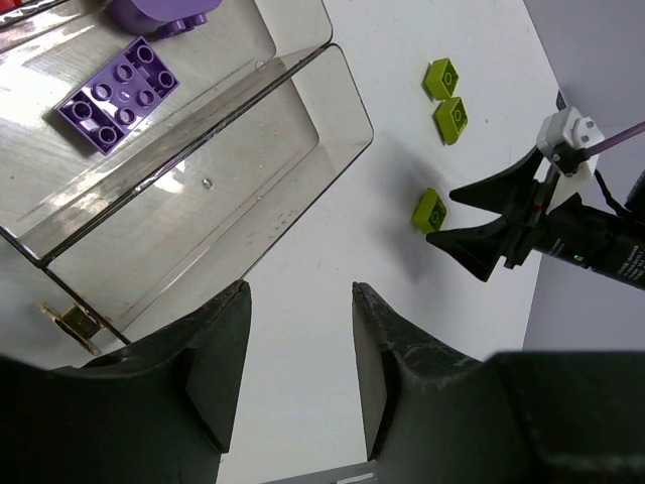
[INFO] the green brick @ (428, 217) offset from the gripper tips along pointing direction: 231 mm.
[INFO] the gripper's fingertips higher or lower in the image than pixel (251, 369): Higher.
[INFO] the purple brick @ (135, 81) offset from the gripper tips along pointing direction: 127 mm.
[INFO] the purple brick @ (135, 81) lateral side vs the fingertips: Left.
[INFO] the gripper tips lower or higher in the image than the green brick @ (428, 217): Lower.
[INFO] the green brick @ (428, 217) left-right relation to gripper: Right.
